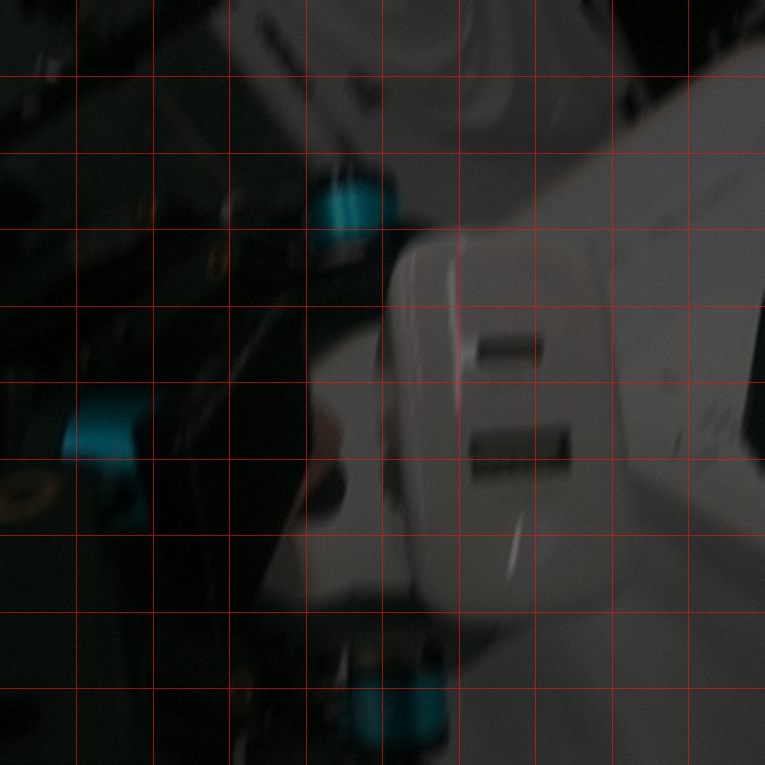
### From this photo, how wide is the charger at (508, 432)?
2.8 centimeters

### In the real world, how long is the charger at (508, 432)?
4.8 centimeters

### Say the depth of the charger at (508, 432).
8.4 centimeters

